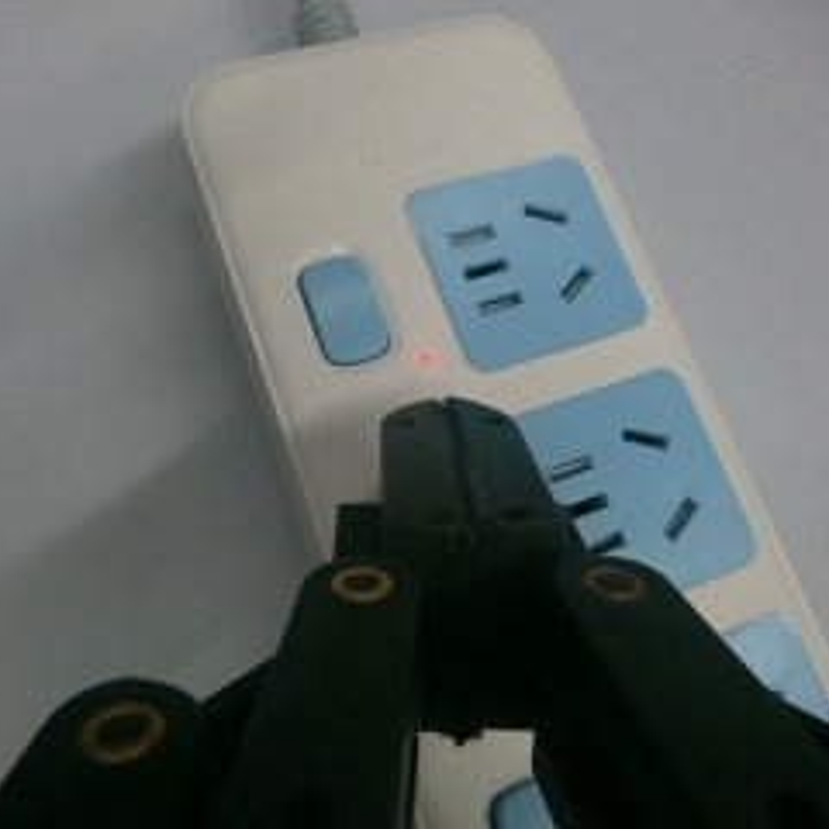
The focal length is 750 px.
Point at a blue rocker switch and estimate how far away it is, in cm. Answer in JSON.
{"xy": [343, 309], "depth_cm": 12.0}
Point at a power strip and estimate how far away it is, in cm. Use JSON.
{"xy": [367, 157], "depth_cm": 12.8}
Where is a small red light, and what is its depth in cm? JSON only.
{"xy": [426, 360], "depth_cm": 11.9}
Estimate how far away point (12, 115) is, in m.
0.153
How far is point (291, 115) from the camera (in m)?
0.128
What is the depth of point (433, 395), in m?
0.118
